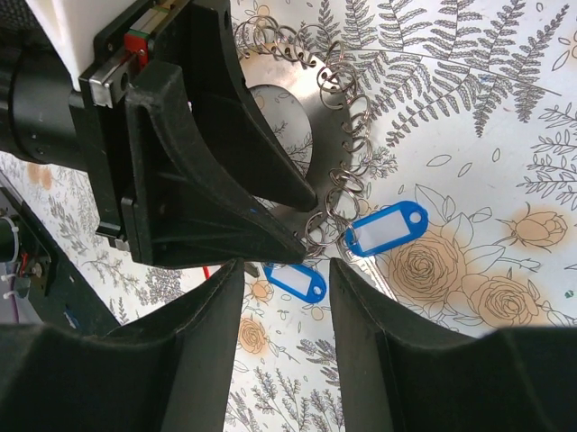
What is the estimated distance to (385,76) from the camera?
0.197 m

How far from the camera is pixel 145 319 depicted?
3.28 inches

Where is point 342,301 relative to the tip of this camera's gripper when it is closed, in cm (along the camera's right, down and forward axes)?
(1.8, 0.7, -3.6)

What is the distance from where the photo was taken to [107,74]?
0.111 metres

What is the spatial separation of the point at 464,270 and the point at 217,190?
13.1 centimetres

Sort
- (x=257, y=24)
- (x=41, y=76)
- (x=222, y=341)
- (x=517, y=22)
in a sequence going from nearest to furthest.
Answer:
(x=222, y=341)
(x=41, y=76)
(x=517, y=22)
(x=257, y=24)

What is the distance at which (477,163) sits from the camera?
174mm

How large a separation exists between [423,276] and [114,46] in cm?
17.6

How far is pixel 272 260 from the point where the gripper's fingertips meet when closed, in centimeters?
4.0

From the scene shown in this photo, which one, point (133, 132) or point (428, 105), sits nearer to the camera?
point (133, 132)

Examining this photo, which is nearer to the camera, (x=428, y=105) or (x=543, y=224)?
(x=543, y=224)

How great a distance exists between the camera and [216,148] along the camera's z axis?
19.6cm

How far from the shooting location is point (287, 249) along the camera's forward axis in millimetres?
181

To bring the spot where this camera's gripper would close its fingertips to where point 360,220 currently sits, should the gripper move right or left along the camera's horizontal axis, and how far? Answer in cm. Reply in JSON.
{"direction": "right", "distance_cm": 4.3}

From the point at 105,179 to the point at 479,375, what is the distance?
0.143 metres

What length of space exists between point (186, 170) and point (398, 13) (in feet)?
0.489

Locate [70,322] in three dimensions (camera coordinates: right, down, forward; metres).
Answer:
(-0.272, 0.128, 0.437)

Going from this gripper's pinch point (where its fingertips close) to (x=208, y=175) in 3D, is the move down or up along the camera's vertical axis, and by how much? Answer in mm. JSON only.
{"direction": "up", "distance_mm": 37}

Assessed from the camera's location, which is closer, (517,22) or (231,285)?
(231,285)

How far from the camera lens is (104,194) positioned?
148 mm

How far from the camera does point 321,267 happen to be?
0.229 meters

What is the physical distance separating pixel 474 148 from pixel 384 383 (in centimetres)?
14.8

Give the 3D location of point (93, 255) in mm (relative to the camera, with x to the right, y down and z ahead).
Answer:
(-219, 40, 394)

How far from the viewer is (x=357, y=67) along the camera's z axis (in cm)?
20.5

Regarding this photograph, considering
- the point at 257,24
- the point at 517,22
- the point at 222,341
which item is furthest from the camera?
the point at 257,24

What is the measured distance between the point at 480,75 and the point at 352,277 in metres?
0.127

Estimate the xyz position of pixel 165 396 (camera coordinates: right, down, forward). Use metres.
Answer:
(-0.021, 0.030, 0.059)
